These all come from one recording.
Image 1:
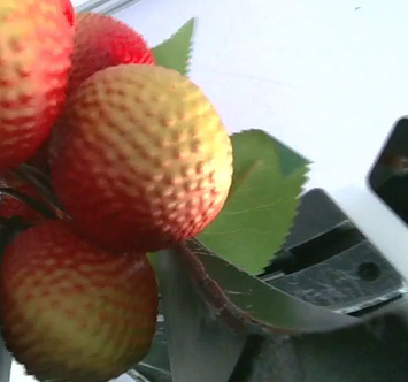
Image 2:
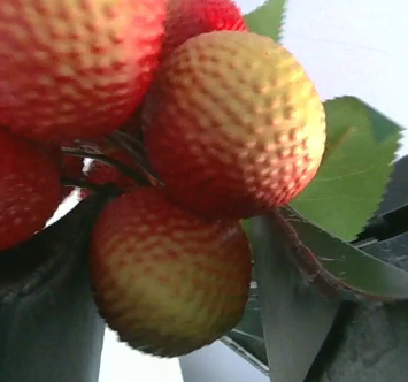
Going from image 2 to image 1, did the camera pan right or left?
Right.

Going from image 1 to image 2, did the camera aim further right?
No.

